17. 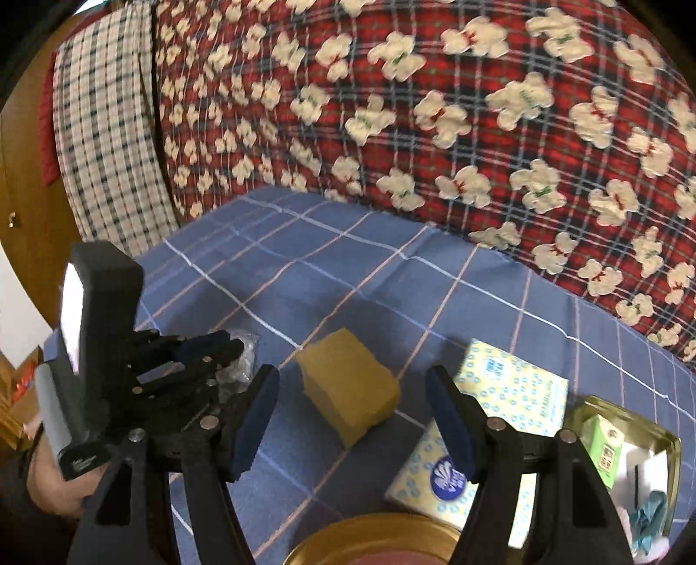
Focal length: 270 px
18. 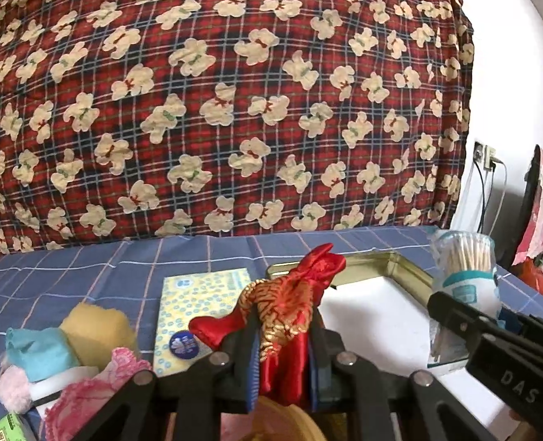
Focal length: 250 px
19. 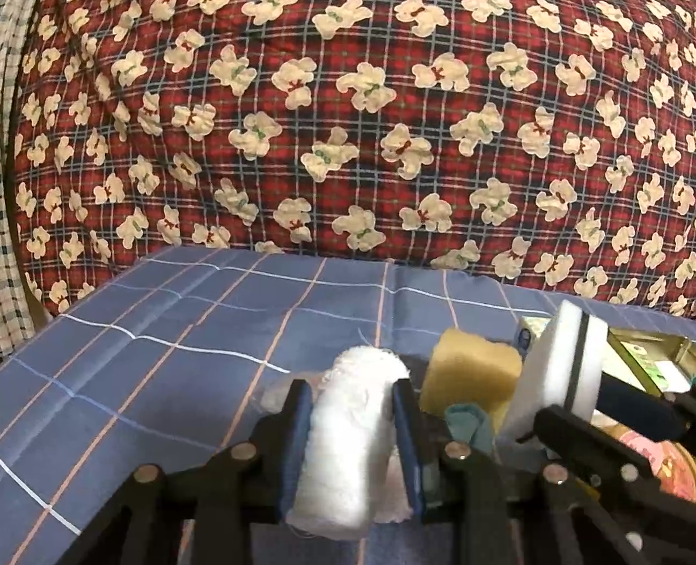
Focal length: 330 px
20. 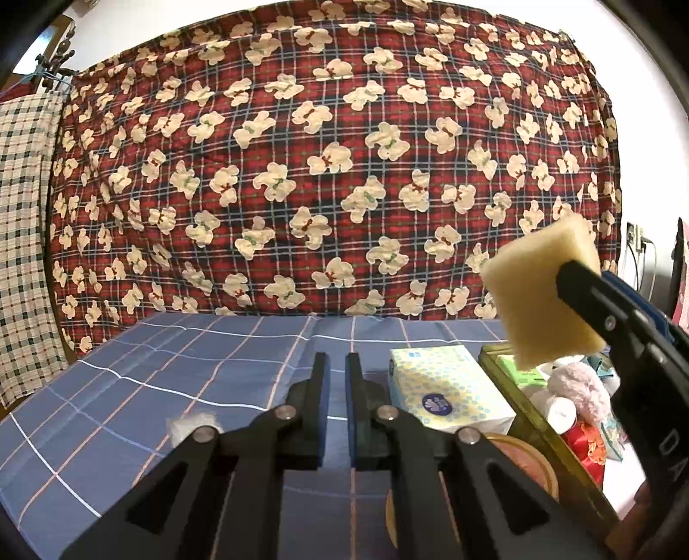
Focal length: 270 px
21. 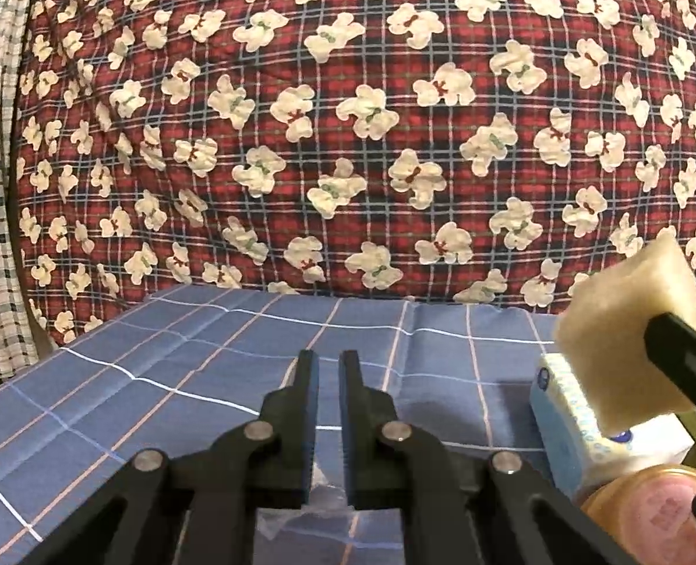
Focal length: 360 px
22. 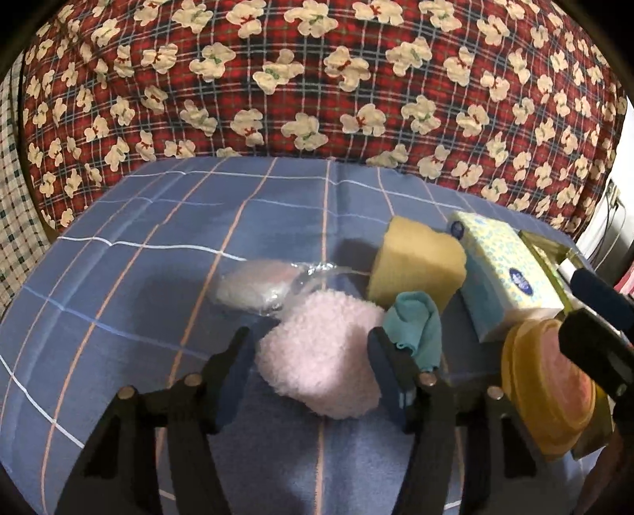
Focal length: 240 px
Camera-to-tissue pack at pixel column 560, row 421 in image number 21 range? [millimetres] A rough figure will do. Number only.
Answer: 195
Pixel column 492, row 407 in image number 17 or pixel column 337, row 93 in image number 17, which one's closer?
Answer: pixel column 492, row 407 in image number 17
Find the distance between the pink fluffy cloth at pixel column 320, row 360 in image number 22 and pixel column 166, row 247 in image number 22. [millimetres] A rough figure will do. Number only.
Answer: 176
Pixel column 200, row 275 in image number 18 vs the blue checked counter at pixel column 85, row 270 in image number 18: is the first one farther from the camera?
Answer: Nope.
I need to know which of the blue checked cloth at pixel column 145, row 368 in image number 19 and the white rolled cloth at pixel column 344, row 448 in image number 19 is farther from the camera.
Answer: blue checked cloth
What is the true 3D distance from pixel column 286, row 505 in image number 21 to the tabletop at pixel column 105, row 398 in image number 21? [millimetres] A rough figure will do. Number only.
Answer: 276
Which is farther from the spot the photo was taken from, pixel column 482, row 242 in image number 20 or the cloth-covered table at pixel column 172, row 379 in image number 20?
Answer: pixel column 482, row 242 in image number 20
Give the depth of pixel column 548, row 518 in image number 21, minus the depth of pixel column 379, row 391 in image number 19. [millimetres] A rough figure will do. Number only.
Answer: -65
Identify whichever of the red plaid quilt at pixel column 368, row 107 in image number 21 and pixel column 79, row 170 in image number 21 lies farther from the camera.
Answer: pixel column 79, row 170 in image number 21
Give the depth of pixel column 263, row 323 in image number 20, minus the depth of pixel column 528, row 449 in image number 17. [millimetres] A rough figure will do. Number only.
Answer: 411
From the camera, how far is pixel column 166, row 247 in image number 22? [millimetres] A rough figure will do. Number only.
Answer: 197
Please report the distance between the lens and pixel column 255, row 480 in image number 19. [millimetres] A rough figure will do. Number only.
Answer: 68
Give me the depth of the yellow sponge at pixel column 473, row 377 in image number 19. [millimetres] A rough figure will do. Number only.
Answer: 190
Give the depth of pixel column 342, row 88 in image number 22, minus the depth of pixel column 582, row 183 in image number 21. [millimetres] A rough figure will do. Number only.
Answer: -103
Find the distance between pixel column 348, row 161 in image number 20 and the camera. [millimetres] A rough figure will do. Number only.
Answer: 404
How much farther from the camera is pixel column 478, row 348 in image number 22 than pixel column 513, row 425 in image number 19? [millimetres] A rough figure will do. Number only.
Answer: 25
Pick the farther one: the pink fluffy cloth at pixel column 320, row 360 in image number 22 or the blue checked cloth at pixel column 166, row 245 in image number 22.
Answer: blue checked cloth
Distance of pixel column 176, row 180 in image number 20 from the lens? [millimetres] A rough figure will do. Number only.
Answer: 412
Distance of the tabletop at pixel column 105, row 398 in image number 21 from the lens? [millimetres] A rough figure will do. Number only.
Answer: 249
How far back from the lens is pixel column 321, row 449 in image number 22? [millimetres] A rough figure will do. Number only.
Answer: 102
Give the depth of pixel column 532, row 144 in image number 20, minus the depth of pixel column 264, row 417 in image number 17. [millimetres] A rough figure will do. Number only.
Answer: 292
